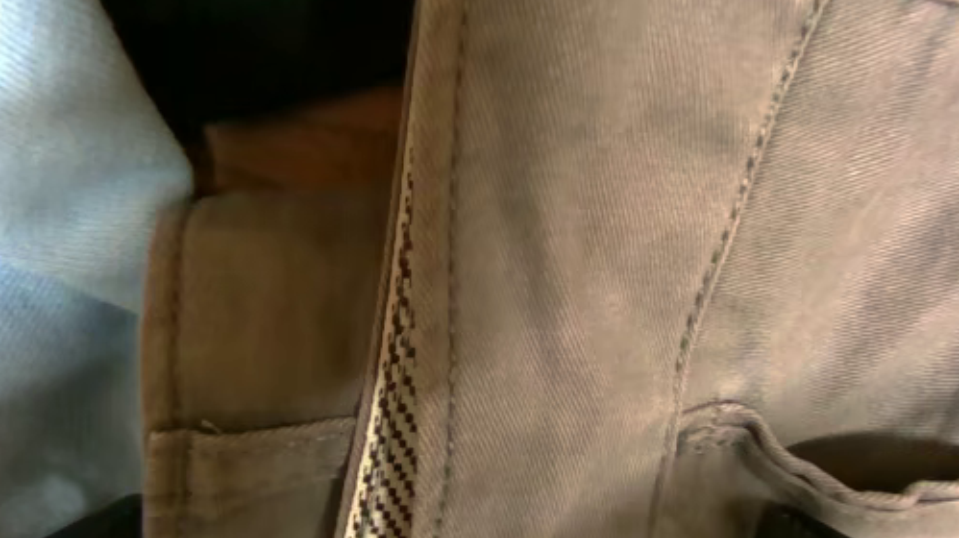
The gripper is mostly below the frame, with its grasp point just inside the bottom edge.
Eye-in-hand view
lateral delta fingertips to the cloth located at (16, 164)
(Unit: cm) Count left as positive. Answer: 4.7
